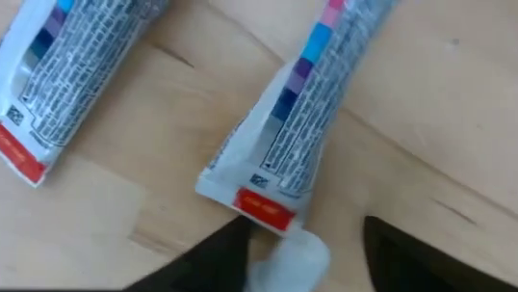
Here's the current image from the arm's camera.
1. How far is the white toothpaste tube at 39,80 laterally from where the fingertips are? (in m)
0.078m to the left
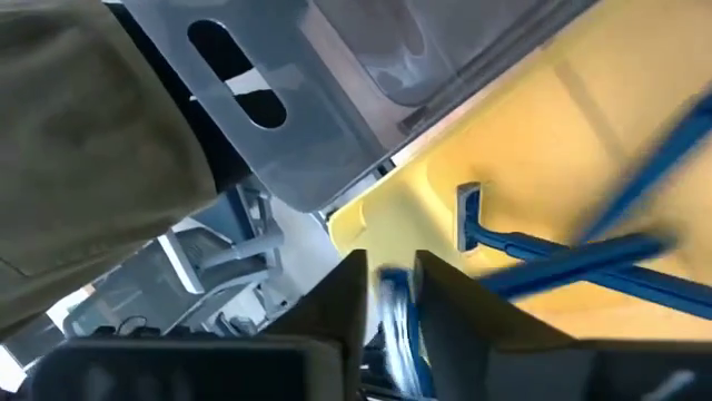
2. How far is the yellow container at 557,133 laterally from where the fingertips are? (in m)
0.070m to the right
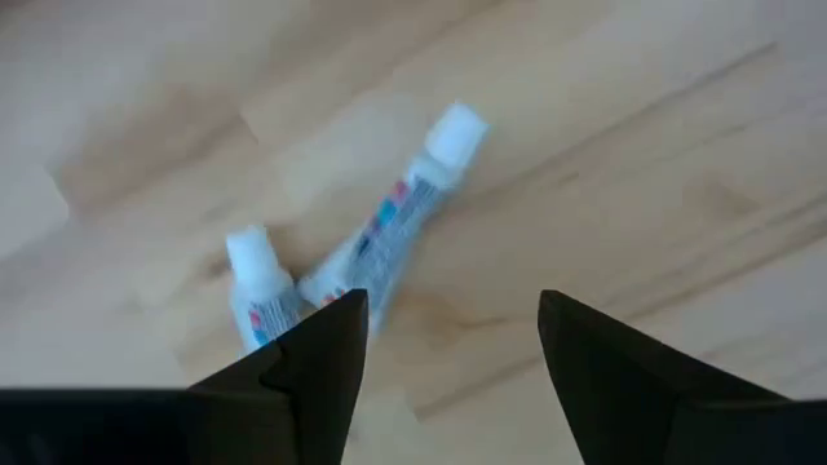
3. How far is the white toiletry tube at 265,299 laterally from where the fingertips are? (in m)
0.068m to the left
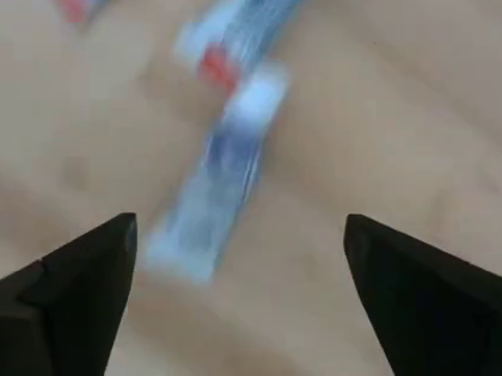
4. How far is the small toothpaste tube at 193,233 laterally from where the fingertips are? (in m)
0.016m to the left
